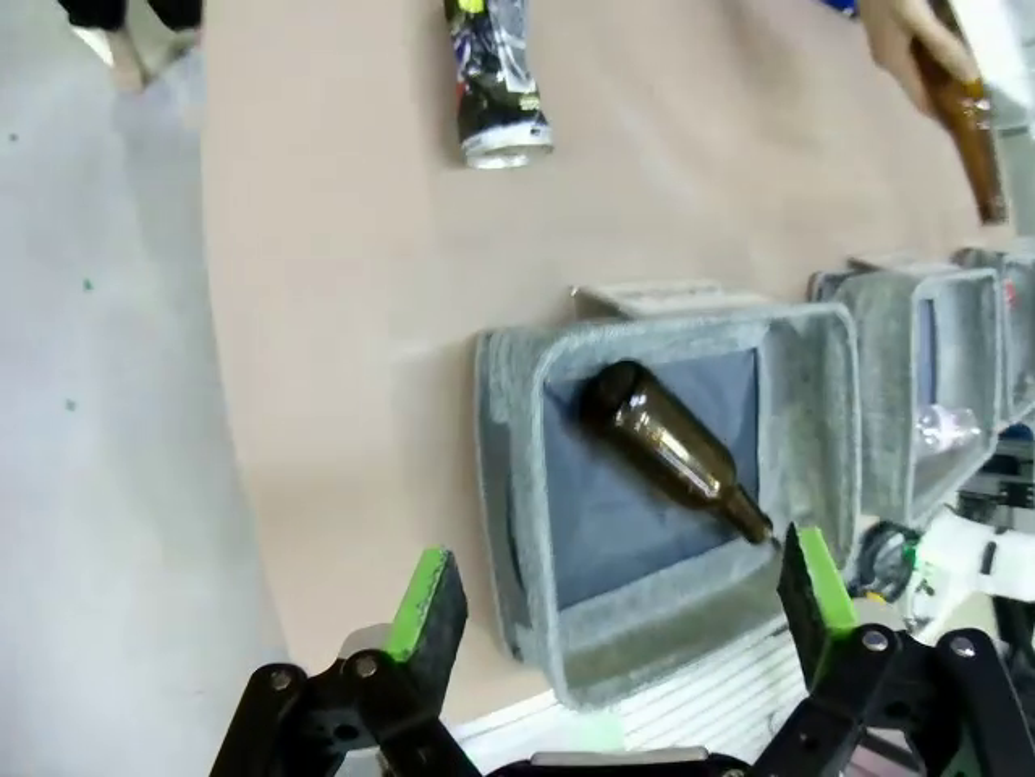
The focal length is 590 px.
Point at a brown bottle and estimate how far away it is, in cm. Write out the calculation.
Pixel: (673, 454)
Endpoints: (658, 485), (704, 427)
Span in pixels = √((704 − 658)² + (485 − 427)²) = 74 px
Physical span ≈ 4.9 cm
Depth = focal length × physical span / span in pixels = 590 × 4.9 / 74 = 39.1 cm
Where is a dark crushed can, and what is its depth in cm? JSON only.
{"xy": [492, 80], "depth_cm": 30.5}
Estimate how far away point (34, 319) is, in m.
0.844
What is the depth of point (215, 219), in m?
0.290
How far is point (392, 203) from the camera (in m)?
0.333
